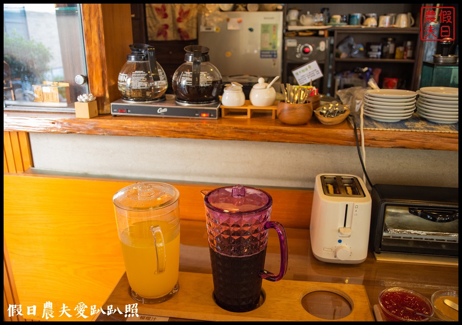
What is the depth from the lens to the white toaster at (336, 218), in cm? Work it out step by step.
Opposite edges: (340, 174), (340, 263)
Physical size parallel to the image plane: about 26.4 cm
Apparent size = 263 - 174 = 89 px
Focal length: about 380 px
Depth = focal length * physical size / apparent size = 380 * 26.4 / 89 = 112.7 cm
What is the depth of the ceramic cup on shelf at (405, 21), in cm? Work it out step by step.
Opposite edges: (395, 20), (414, 20)
Physical size parallel to the image plane: about 20.7 cm
Apparent size = 414 - 395 = 19 px
Depth = focal length * physical size / apparent size = 380 * 20.7 / 19 = 414.0 cm
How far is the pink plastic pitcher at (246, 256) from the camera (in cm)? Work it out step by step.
Opposite edges: (239, 184), (253, 310)
Physical size parallel to the image plane: about 30.7 cm
Apparent size = sqrt((253 - 239)^2 + (310 - 184)^2) = 127 px
Depth = focal length * physical size / apparent size = 380 * 30.7 / 127 = 91.9 cm
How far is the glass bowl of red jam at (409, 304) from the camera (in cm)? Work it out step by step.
Opposite edges: (378, 304), (431, 304)
Physical size parallel to the image plane: about 13.4 cm
Apparent size = 431 - 378 = 53 px
Depth = focal length * physical size / apparent size = 380 * 13.4 / 53 = 96.1 cm
